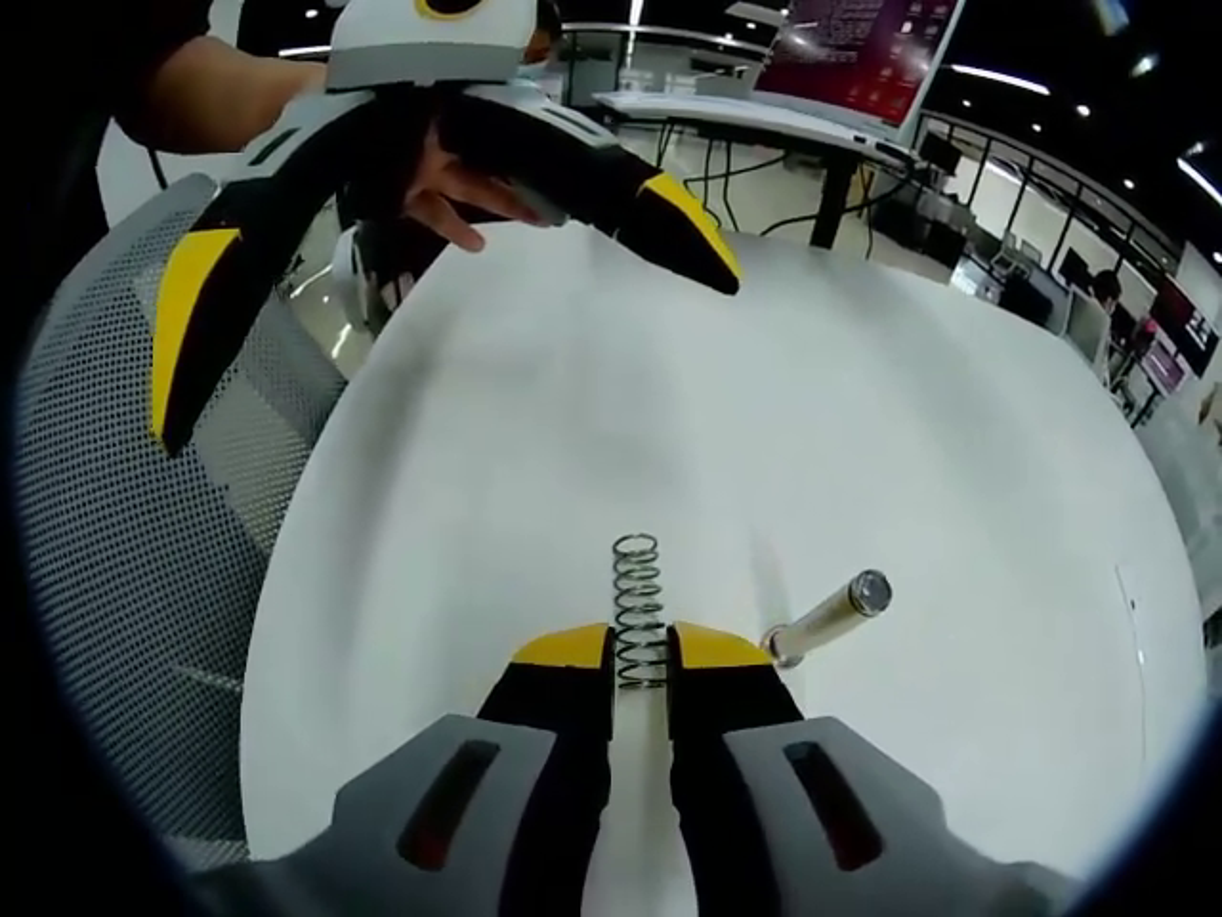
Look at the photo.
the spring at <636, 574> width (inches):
0.7
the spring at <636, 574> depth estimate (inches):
5.5
